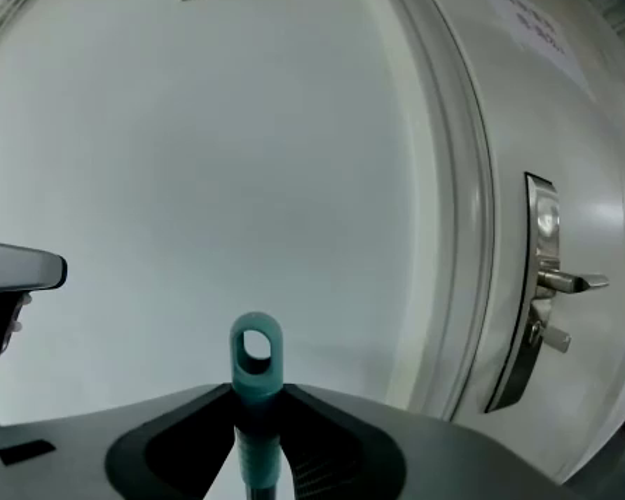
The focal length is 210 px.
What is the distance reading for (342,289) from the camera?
0.711 feet

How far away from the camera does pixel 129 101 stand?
7.29 inches

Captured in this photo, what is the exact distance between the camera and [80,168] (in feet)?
0.60

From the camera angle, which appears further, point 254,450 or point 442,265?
point 442,265

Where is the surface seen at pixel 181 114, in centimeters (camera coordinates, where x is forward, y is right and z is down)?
(19.4, -14.0, -16.2)

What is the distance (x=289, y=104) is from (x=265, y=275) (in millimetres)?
181

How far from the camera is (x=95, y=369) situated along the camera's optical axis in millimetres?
191

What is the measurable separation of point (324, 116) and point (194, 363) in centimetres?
31.6

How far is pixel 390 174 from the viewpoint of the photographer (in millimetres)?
214

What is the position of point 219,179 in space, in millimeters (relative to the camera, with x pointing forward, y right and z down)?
(201, -93, -75)

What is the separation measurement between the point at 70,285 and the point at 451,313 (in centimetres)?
49.8

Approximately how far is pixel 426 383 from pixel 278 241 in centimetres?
22.9

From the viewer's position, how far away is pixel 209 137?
0.20 metres

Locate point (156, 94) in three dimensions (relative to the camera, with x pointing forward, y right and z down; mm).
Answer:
(189, -179, -203)

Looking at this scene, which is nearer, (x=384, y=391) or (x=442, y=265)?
(x=442, y=265)

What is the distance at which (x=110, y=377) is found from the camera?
0.19 metres

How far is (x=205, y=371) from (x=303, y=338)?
130mm

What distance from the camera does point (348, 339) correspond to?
22.0 cm

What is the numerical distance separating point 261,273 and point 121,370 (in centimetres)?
26.5

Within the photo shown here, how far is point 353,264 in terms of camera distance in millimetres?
216
